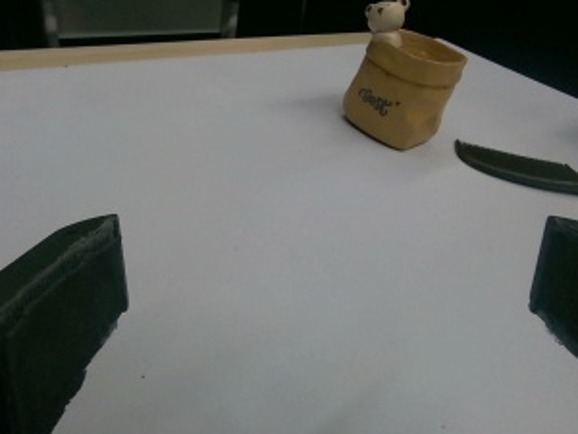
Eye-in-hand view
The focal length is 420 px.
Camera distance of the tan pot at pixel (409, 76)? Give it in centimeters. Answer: Roughly 31.6 centimeters.
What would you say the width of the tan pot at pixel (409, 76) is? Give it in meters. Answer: Roughly 0.075 meters.
